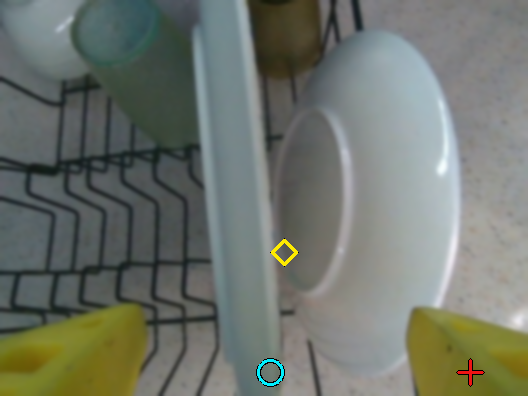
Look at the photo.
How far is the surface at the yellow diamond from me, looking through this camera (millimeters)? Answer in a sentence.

From the lens, the surface at the yellow diamond is about 243 mm away.

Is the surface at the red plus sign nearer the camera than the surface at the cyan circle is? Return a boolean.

True

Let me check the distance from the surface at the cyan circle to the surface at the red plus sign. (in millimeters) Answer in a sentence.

The vector from the surface at the cyan circle to the surface at the red plus sign has a length of 47 mm.

